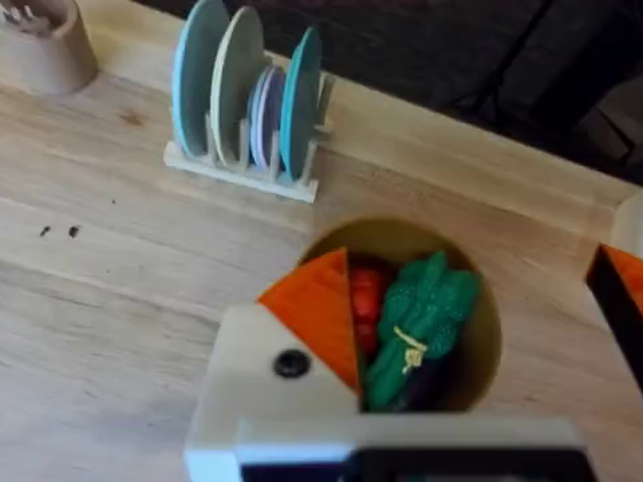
Range to the vegetable located at (418, 328)?

0.298m

Taking depth into account, what's the distance between the vegetable located at (418, 328) and pixel (520, 186)?

0.254m

I want the depth gap: how far behind pixel (630, 224) is pixel (549, 66)?

1.415m

Can you estimate how far pixel (549, 66) is from pixel (630, 224)?

1.678m

